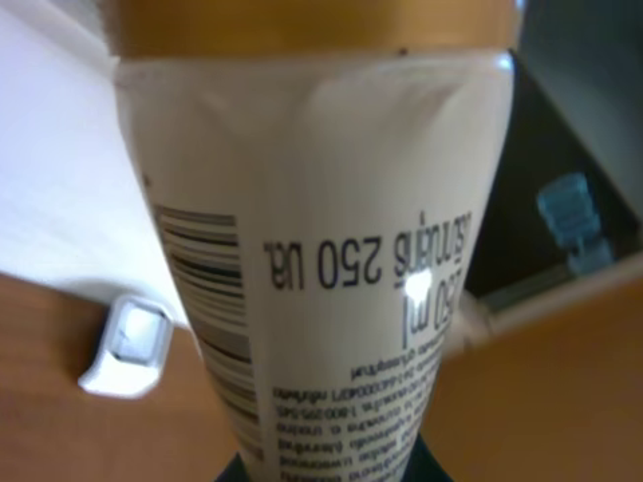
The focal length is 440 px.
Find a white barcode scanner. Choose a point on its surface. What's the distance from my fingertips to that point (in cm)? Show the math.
Where the fingertips would meet: pixel (331, 395), depth ≈ 9.5 cm
White barcode scanner: pixel (122, 375), depth ≈ 59.3 cm
Forward = object depth − fingertip depth = 59.3 − 9.5 = 49.8 cm
Right of the fingertips ≈ -29.2 cm
Down from the fingertips ≈ 15.0 cm
Distance = √(forward² + right² + down²) = √(49.8² + (-29.2)² + 15.0²) = 59.6 cm
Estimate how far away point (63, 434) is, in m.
0.554
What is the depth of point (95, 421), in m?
0.593
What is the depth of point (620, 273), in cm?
100.2
